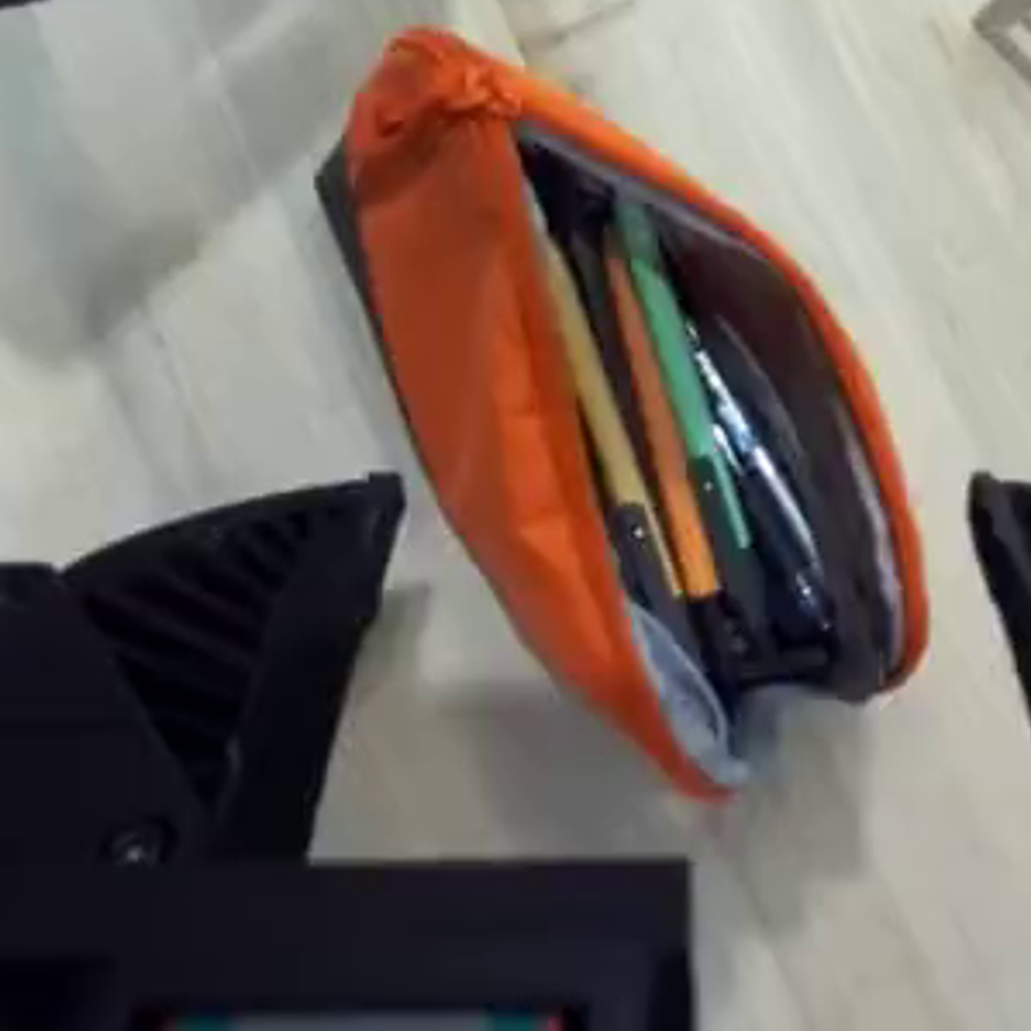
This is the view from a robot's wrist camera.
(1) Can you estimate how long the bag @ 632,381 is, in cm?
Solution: 22.0 centimetres
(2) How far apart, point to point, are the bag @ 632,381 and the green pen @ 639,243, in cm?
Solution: 4.1 centimetres
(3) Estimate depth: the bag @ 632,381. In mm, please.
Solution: 374 millimetres
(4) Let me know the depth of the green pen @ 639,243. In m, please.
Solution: 0.375 metres
